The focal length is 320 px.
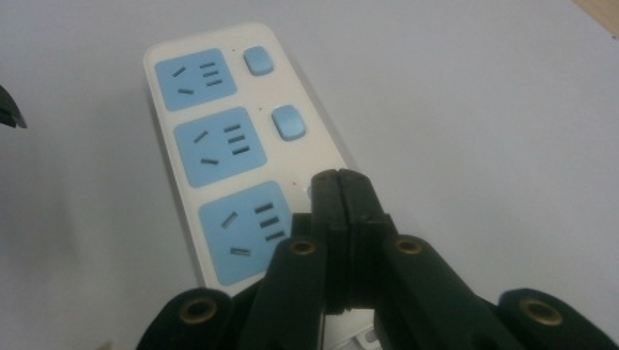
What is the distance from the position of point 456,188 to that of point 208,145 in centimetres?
13.2

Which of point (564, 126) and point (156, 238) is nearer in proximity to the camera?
point (156, 238)

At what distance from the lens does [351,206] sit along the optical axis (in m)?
0.081

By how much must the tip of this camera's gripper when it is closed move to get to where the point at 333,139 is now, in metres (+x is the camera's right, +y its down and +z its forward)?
(0.005, -0.027, 0.070)

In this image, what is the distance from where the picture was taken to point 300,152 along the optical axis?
0.470 ft

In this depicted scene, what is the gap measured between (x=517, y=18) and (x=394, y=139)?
0.158 m

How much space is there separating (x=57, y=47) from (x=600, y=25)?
0.384 m

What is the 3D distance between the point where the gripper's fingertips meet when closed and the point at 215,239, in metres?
0.050

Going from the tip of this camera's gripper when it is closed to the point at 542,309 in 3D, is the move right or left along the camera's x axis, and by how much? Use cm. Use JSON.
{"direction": "right", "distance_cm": 3.2}

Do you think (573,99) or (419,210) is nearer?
(419,210)

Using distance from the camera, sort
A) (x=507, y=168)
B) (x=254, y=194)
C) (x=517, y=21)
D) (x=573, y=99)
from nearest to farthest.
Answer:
(x=254, y=194) → (x=507, y=168) → (x=573, y=99) → (x=517, y=21)

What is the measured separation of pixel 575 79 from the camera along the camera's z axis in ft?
0.710

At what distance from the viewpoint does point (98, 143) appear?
16.9cm

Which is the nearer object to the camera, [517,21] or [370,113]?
[370,113]

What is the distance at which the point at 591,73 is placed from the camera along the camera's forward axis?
220mm

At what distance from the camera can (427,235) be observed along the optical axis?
0.528ft

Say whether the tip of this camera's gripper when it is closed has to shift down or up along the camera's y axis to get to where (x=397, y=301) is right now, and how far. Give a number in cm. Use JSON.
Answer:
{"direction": "down", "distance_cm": 1.8}

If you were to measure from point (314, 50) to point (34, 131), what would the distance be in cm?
16.9

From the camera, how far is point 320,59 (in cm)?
20.9

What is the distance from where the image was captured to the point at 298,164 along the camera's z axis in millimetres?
140

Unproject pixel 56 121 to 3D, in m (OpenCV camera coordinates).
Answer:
(-0.139, -0.029, 0.173)

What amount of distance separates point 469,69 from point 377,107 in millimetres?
76

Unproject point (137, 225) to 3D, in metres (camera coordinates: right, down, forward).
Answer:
(-0.082, 0.024, 0.152)

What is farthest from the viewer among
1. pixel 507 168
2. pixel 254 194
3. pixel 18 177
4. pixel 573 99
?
pixel 573 99

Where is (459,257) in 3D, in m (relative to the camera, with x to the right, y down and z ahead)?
(0.075, 0.041, 0.157)

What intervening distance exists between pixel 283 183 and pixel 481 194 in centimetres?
11.2

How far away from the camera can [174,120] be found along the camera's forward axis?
146 millimetres
